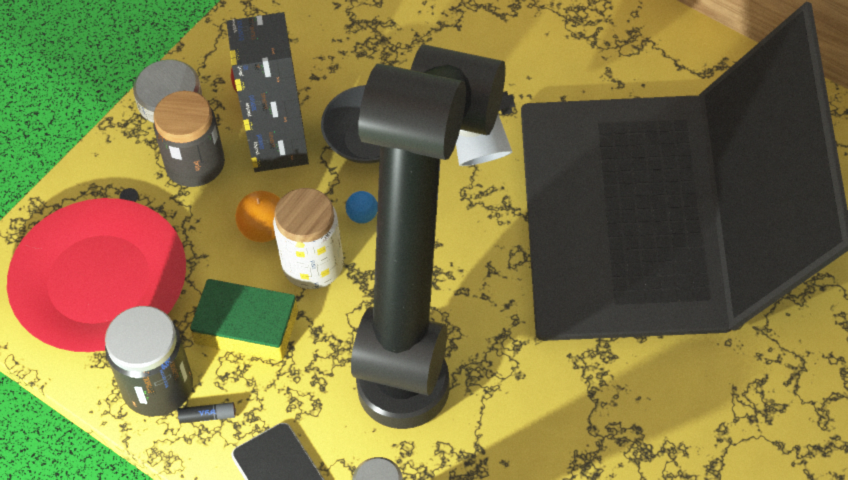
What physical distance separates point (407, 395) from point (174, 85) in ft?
1.787

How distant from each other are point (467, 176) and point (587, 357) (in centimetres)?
29.4

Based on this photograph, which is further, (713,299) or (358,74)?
(358,74)

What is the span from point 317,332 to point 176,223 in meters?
0.240

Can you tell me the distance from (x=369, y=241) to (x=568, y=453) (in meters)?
0.372

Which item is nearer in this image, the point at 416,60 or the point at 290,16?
the point at 416,60

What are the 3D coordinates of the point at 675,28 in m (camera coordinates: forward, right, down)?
(2.448, 0.329, -0.276)

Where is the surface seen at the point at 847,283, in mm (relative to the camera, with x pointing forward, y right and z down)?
(2232, 504, 52)

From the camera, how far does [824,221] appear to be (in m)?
2.088

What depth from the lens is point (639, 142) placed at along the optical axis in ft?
7.671

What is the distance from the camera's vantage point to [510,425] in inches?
84.70

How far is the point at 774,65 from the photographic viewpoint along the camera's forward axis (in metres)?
2.247

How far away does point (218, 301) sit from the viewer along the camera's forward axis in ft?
7.261

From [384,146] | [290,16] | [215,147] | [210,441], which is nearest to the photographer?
[384,146]

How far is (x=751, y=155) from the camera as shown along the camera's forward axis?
2241mm

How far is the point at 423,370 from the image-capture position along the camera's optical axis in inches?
81.09

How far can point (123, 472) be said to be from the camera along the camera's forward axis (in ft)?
9.370
